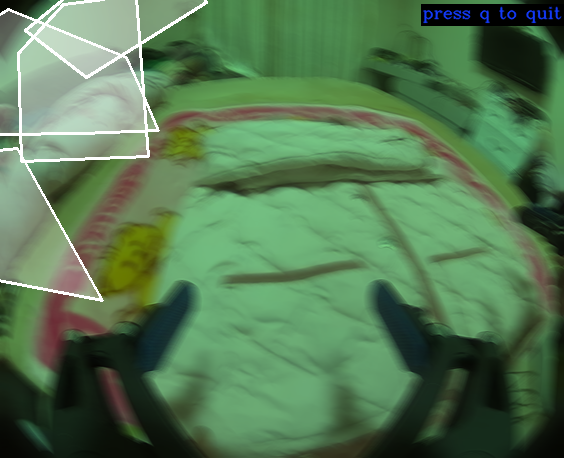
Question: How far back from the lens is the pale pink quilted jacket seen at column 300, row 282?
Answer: Somewhere near 20.2 cm.

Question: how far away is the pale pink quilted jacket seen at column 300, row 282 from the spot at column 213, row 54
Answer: Just about 277.9 cm.

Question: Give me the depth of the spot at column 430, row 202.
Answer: Roughly 31.3 cm.

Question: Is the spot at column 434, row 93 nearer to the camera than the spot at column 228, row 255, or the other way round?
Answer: That's the spot at column 228, row 255.

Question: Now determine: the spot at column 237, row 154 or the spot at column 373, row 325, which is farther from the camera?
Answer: The spot at column 237, row 154 sits farther back.

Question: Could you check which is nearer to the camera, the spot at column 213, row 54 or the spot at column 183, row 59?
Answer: The spot at column 183, row 59, by the look of it.

